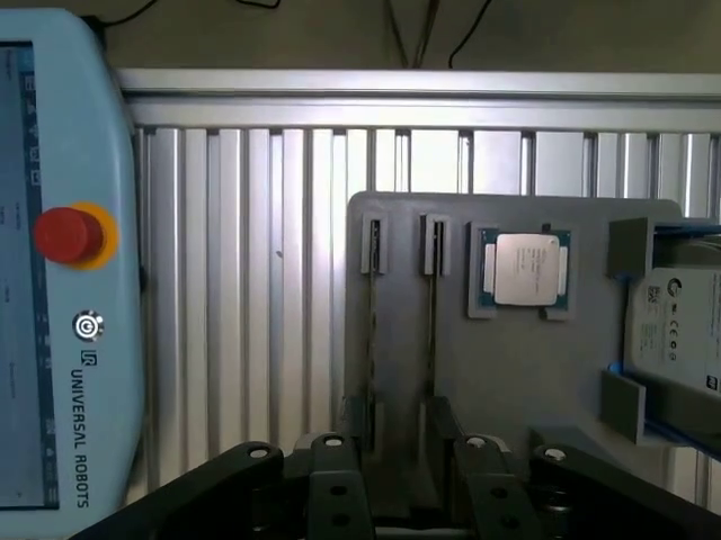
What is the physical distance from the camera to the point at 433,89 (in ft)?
0.912

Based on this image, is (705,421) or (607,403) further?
(607,403)

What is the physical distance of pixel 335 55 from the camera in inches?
43.88

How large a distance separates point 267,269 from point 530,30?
3.704 ft

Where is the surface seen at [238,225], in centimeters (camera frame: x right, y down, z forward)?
(-7.7, -3.2, 28.3)

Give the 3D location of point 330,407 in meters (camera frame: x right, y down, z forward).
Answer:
(-0.019, 0.086, 0.286)

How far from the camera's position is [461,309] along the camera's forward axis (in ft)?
0.901

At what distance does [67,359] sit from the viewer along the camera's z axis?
0.244 m

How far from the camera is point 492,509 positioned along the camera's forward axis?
7.7 cm

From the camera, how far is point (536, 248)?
0.260 meters

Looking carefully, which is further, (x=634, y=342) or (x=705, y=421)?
(x=634, y=342)

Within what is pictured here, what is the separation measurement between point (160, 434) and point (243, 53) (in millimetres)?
1079

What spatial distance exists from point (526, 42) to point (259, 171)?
1084 millimetres

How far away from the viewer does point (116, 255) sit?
0.241m

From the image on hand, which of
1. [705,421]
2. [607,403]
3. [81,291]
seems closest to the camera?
[705,421]

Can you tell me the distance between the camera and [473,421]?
277 millimetres

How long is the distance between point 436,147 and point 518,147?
0.052 metres

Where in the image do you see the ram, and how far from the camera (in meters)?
(432, 339), 0.272 meters
